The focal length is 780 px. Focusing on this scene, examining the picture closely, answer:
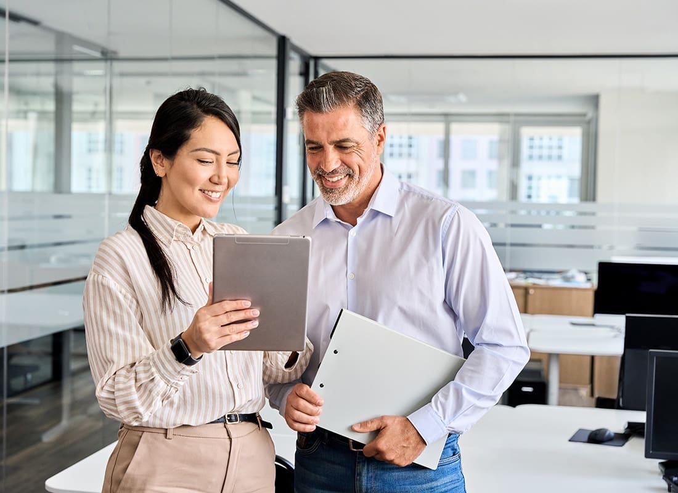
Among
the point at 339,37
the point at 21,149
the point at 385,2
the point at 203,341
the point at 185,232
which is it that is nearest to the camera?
the point at 203,341

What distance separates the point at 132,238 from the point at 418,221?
0.64m

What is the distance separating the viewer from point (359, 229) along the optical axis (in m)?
1.84

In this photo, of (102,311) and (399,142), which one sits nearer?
(102,311)

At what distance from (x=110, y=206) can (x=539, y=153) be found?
14.9ft

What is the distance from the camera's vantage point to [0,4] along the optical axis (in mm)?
3068

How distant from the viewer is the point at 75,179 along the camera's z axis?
3.63 meters

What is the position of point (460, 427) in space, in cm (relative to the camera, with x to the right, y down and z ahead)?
(27, 39, 170)

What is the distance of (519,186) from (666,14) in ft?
6.87

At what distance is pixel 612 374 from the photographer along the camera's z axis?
6184 millimetres

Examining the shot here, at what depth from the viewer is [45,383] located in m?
3.58

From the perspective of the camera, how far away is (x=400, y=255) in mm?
1779

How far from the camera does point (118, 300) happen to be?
1.47 m

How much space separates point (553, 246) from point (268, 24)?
326 centimetres

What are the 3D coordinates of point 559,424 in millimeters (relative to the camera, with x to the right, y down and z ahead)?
(865, 698, 3066)

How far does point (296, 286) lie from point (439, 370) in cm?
45

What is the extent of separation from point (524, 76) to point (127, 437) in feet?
21.4

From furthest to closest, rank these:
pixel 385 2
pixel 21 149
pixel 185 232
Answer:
1. pixel 385 2
2. pixel 21 149
3. pixel 185 232

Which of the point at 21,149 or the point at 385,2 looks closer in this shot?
the point at 21,149

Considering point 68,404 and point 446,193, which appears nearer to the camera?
point 68,404

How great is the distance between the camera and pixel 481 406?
1709 millimetres

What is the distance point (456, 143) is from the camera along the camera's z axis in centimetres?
745

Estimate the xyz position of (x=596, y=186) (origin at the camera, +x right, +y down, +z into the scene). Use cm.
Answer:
(237, -55, 718)
